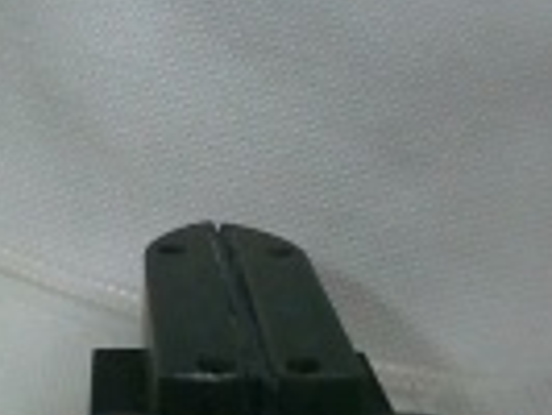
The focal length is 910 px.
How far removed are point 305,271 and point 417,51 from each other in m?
0.04

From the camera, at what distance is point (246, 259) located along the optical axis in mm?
93

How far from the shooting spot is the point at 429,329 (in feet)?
0.33

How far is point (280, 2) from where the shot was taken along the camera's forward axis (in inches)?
4.93

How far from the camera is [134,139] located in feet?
0.34

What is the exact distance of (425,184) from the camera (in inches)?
4.02

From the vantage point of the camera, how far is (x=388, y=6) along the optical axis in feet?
0.41

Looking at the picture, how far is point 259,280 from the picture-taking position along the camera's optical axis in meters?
0.09

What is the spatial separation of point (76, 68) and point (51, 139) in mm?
19

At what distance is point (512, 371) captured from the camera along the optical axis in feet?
0.33

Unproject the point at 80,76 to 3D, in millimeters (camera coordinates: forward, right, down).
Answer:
(124, -27, -18)

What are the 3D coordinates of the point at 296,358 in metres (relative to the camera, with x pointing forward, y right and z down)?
(0.077, 0.001, 0.013)

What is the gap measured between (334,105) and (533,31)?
0.122ft

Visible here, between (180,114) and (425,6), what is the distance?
0.125 ft

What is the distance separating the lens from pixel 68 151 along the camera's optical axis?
0.344 ft

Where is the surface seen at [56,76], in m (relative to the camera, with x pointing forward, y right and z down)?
(0.124, -0.031, -0.018)

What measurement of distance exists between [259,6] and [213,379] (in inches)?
2.62
